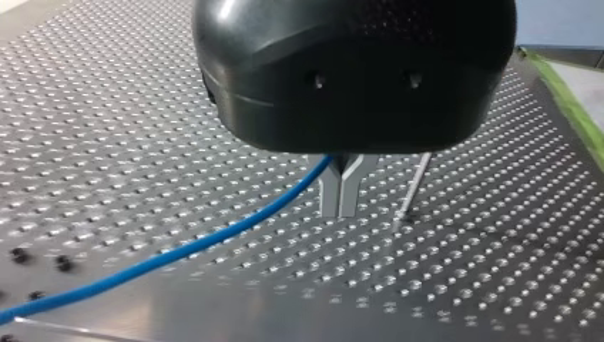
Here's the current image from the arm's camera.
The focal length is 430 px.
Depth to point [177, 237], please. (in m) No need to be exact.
0.33 metres
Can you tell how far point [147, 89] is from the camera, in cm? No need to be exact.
49 centimetres
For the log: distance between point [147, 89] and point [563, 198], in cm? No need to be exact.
47 centimetres
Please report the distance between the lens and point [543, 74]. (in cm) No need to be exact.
75 centimetres
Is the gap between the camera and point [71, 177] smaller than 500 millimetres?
yes
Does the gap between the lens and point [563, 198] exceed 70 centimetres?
no
